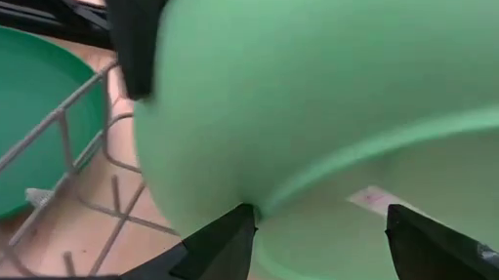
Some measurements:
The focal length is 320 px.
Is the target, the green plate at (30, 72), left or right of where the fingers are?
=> Left, as far as I can tell.
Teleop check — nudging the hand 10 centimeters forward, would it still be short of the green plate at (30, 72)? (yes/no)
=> yes
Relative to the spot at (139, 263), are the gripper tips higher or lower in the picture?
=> The gripper tips are higher in the picture.
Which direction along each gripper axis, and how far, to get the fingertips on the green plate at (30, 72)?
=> Shift 29.1 centimeters left, 2.6 centimeters up and 25.0 centimeters forward.
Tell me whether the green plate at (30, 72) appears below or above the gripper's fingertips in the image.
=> In the image, the green plate at (30, 72) is above the gripper's fingertips.
